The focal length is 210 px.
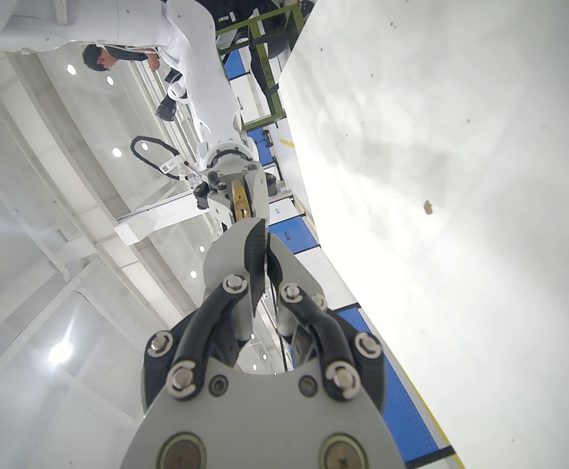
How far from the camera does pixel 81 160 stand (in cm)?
330.9

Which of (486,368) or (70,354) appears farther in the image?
(70,354)

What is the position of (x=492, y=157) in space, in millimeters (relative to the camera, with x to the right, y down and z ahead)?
(140, -50, 122)

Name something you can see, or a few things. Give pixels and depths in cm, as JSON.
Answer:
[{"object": "padlock", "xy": [241, 201], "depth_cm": 16.7}, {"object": "small brown crumb", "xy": [427, 206], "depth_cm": 19.8}]

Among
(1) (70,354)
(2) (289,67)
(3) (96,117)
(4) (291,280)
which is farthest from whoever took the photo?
(3) (96,117)

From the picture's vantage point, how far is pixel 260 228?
122 millimetres

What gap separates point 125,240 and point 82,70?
10.285 feet

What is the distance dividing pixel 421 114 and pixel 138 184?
204.77 inches

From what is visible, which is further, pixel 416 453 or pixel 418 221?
pixel 416 453

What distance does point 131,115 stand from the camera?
4347 millimetres

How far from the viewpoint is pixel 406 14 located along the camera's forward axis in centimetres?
14.0

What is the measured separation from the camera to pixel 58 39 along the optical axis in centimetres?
29.4

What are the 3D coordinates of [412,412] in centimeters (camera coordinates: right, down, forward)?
(115.0, 140.6, 158.1)

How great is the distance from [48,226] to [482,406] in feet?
13.896

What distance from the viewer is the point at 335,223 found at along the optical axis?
528 mm

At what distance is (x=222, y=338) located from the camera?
80 millimetres

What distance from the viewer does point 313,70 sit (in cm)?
34.3

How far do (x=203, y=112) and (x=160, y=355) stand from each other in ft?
1.270
